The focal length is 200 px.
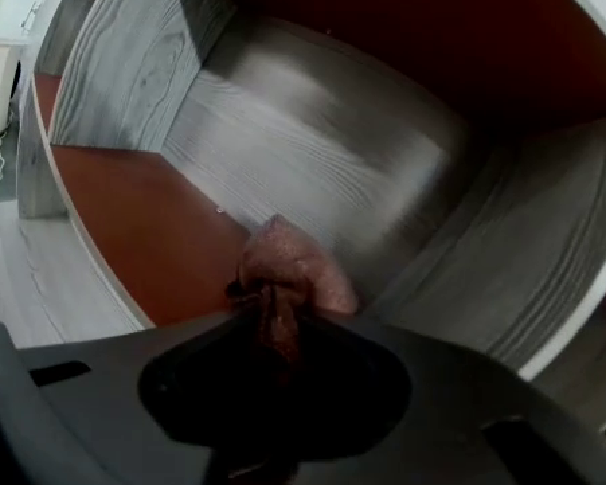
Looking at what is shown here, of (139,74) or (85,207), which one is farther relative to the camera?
(139,74)

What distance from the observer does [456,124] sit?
0.133 m

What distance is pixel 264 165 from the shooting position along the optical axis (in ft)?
0.586

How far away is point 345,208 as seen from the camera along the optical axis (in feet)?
0.570

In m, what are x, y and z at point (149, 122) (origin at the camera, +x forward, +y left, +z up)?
(0.159, 0.165, 0.127)

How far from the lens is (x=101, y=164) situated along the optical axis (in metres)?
0.117

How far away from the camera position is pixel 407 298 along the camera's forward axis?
0.483 ft

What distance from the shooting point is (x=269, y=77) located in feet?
0.501

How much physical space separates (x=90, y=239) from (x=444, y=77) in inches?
10.03

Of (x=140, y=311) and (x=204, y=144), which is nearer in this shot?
(x=140, y=311)

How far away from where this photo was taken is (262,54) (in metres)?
0.146

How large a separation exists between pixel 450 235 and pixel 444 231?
0.039 ft

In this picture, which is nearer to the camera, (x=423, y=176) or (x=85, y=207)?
(x=85, y=207)

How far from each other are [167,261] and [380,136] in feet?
0.604

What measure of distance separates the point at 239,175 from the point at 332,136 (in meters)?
0.096

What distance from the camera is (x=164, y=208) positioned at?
14.1 cm

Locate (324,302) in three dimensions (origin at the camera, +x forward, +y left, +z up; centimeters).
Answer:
(11.3, -1.2, -3.4)

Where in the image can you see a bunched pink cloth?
[292, 268]
